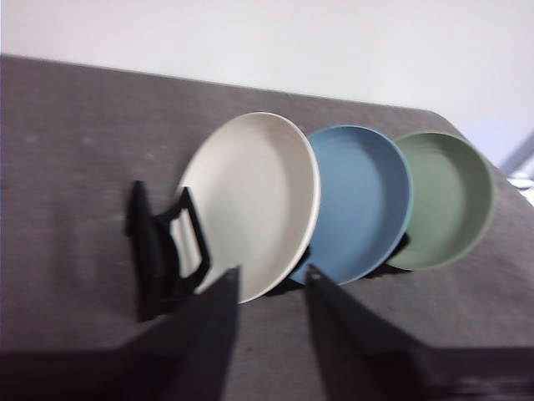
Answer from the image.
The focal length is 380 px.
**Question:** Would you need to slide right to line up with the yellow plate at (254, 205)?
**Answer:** Nope.

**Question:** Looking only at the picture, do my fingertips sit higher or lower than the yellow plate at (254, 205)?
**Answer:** The fingertips are lower in the picture.

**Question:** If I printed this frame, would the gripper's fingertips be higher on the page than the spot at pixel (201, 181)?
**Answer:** Nope.

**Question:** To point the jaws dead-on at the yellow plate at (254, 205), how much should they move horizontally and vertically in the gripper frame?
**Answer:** The gripper should go 0.8 inches left and 3.0 inches down.

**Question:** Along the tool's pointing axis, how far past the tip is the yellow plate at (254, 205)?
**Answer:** 10.6 inches more.

